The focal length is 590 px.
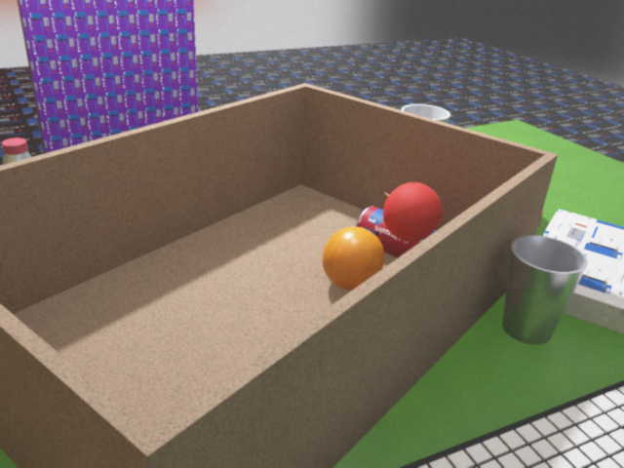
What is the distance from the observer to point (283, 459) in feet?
1.397

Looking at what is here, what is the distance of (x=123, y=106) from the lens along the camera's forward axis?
7.307 ft

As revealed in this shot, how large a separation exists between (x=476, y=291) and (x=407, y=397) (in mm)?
148

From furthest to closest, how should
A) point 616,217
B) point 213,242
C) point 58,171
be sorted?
1. point 616,217
2. point 213,242
3. point 58,171

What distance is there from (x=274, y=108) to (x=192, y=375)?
43.9cm

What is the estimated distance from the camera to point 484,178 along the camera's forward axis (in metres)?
0.777

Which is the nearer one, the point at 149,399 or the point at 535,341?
the point at 149,399

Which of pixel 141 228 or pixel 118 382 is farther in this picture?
pixel 141 228

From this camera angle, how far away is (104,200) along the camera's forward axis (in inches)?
27.51

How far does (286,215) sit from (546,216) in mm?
418

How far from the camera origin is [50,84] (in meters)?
2.066

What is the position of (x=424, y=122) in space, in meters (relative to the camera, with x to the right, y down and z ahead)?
(0.153, -0.152, 0.804)

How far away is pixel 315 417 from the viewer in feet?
1.453

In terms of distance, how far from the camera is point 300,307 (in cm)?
69.7

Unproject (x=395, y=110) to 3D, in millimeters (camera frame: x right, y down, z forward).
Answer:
(117, -173, 832)

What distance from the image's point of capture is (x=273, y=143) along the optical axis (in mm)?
903

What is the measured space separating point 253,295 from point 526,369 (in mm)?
317
